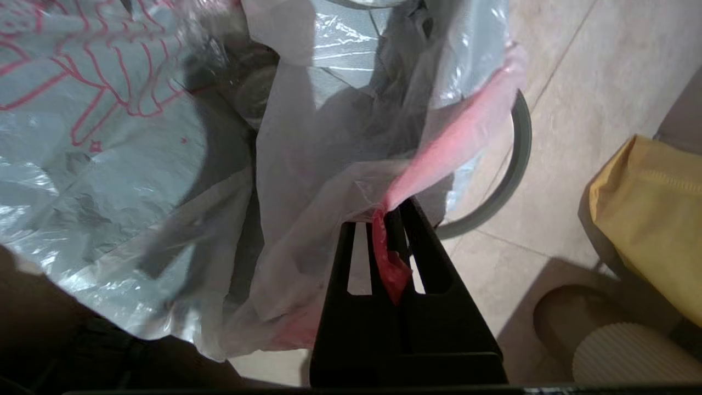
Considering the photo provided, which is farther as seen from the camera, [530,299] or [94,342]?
[530,299]

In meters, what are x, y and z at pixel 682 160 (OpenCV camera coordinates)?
(0.433, -0.050, 0.452)

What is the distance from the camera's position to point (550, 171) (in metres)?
0.530

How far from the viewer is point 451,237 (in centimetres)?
53.5

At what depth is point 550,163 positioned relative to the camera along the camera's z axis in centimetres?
52.4

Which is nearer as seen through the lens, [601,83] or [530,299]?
[601,83]

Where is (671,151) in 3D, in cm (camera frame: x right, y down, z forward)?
(43.5, -6.4, 47.0)

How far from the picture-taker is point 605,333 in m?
0.523

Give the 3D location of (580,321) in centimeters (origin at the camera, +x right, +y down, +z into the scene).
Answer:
(36.8, 19.6, 55.7)

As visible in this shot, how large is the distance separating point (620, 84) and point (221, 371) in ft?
2.423

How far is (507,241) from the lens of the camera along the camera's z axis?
1.852 feet

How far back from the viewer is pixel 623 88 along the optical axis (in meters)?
0.494

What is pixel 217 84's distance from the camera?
234 mm

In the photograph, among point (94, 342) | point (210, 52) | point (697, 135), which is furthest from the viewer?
point (697, 135)

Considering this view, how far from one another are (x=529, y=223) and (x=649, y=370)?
0.791 feet

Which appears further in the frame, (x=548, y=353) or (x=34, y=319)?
(x=548, y=353)

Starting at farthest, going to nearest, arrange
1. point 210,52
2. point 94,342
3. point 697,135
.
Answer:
point 697,135 > point 94,342 > point 210,52

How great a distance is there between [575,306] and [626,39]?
0.409m

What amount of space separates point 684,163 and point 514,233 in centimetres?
22.8

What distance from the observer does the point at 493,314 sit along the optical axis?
0.618m

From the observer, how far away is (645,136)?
0.534 metres

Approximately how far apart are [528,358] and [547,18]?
1.922 feet

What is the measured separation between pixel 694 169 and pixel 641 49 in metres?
0.175
